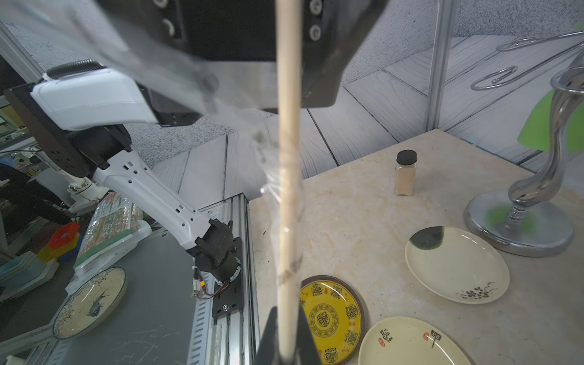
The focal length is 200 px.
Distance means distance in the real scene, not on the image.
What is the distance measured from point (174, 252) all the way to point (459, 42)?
98.1 centimetres

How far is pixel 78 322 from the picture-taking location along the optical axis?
0.509 m

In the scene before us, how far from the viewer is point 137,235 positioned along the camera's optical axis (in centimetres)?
63.8

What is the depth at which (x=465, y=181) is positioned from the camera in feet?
1.673

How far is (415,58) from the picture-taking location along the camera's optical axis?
2.005ft

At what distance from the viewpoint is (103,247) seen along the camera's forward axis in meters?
0.601

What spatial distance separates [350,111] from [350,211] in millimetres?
316

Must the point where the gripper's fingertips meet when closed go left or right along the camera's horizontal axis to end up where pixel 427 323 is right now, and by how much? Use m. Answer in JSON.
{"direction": "right", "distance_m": 0.227}

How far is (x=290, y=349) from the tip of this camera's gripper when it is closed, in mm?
28

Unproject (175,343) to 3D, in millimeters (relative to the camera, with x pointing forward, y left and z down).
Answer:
(420, 233, 287)

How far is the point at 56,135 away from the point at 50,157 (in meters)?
0.041

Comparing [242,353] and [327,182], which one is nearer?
[242,353]

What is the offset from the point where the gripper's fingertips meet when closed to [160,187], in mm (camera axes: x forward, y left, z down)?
(263, 225, -62)

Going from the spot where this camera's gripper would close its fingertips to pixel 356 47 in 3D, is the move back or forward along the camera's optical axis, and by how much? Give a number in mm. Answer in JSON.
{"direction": "back", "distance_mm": 23}

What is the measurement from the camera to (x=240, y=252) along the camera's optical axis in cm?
54.2

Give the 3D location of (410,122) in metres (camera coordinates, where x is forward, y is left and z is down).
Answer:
(0.717, -0.430, -0.234)

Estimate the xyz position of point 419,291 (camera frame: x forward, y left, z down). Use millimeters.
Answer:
(370, -237, 165)

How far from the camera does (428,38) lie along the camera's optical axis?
0.588 m

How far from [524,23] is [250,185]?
766 millimetres

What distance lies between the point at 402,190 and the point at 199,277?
0.555 m

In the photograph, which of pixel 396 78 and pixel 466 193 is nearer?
pixel 466 193

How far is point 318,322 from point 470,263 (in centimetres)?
29.5

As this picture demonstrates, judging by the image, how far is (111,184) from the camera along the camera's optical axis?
31.8 cm

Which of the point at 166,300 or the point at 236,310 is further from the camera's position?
the point at 166,300

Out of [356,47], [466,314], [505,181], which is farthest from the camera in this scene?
[505,181]

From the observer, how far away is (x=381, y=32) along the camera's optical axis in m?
0.556

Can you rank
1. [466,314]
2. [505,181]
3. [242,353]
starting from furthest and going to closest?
1. [505,181]
2. [242,353]
3. [466,314]
